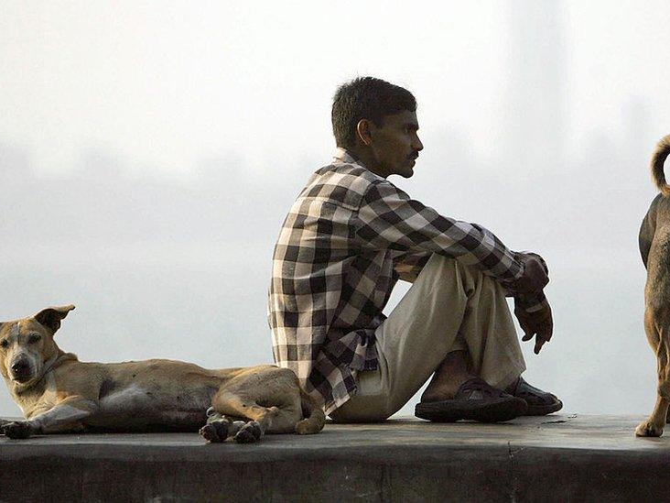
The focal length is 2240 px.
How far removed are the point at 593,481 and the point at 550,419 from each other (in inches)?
105

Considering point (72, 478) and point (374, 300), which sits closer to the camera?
point (72, 478)

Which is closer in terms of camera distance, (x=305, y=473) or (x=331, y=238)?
(x=305, y=473)

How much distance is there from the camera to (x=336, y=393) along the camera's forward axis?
8.09 meters

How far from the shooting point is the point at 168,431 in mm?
7350

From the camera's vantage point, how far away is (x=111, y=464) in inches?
239

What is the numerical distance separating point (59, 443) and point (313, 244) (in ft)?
7.38

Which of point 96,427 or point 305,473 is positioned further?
point 96,427

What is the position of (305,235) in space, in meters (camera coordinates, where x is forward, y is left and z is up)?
(8.39, 0.11, 0.06)

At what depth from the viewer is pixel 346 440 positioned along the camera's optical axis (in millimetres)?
6430

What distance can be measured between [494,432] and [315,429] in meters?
0.58

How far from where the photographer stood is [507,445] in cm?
600

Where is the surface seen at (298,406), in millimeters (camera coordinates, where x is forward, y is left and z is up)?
(7308, 118, -504)

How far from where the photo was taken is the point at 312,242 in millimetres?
8331

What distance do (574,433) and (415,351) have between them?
134 cm

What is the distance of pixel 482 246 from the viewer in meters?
8.05

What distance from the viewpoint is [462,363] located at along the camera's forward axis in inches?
332

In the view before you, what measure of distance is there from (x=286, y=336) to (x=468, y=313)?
27.0 inches

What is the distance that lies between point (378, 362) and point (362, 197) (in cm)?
61

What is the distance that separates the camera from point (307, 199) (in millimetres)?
8511

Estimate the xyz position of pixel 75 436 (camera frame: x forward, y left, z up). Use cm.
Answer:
(683, 79, -56)
